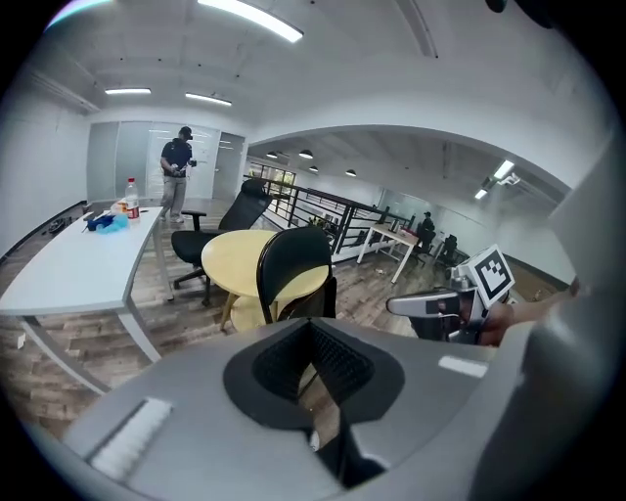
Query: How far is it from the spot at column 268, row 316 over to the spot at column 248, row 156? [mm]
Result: Around 5939 mm.
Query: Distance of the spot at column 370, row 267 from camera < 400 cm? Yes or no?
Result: Yes.
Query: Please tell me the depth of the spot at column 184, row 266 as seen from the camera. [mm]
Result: Around 1361 mm.
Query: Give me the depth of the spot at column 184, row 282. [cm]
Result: Around 117.6 cm.
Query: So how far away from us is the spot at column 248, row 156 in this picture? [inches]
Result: Around 185.3 in.
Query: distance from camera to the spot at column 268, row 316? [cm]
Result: Around 41.3 cm.
